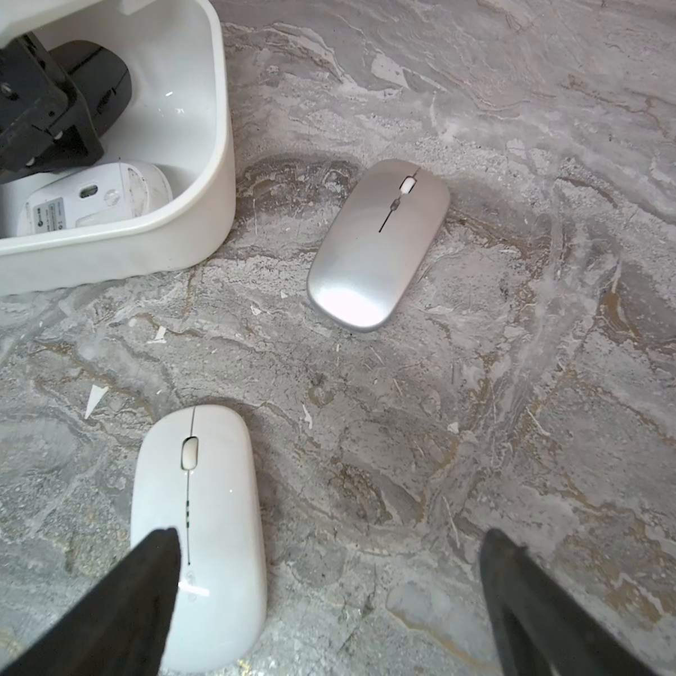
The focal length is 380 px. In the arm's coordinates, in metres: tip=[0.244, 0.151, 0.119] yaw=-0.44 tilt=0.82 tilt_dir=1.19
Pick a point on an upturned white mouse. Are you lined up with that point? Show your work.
Upturned white mouse: pixel (92, 199)
Where the gripper would land if lowered straight down: (344, 515)
Gap right in the image: about -0.145 m
Gap up in the image: about 0.160 m
Image right, in the arm's axes = (cos(yaw), sin(yaw)) = (cos(-0.44), sin(-0.44)) = (0.905, -0.426)
Image up, in the arm's axes = (-sin(yaw), cos(yaw)) = (0.426, 0.905)
Move = gap right * image right + gap up * image up = -0.145 * (0.905, -0.426) + 0.160 * (0.426, 0.905) = (-0.063, 0.207) m
Target = tip + move = (0.244, 0.151) + (-0.063, 0.207) = (0.181, 0.358) m
Distance to move = sqrt((-0.063)^2 + 0.207^2) = 0.216 m
Lined up (within 0.02 m)? 0.216 >= 0.02, so no
